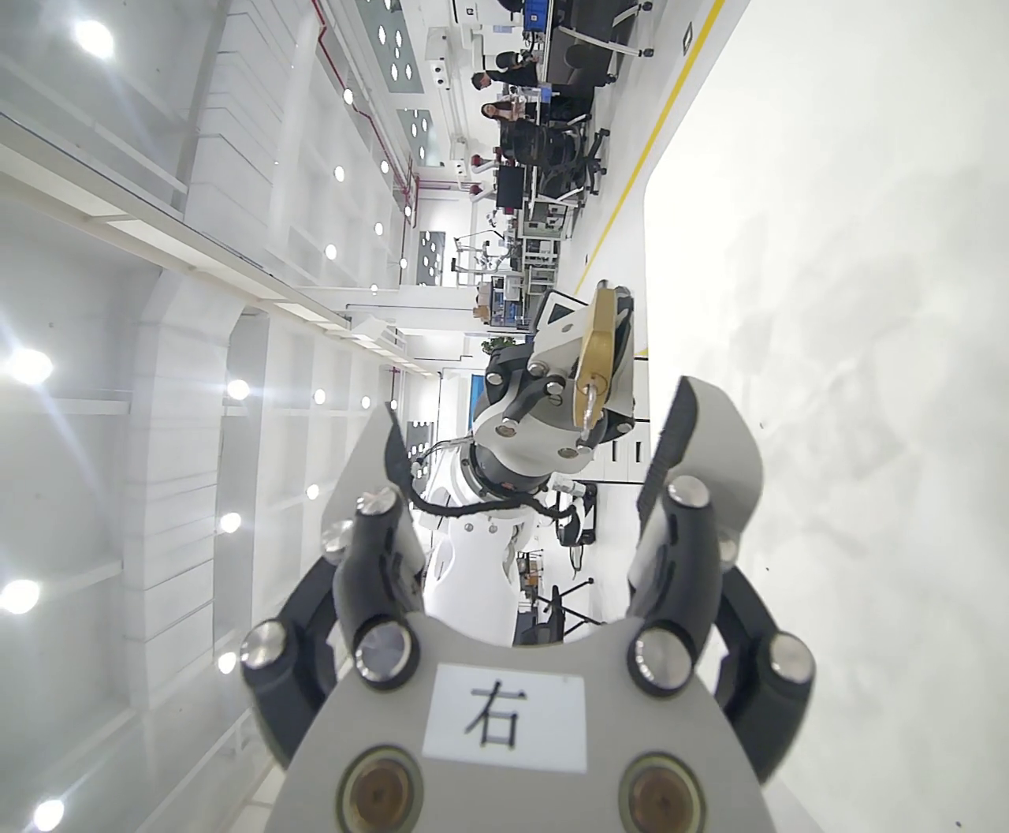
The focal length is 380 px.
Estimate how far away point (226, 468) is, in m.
3.257
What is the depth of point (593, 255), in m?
3.916
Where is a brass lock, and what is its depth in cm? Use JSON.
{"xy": [597, 349], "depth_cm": 13.8}
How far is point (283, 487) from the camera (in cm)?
398.7
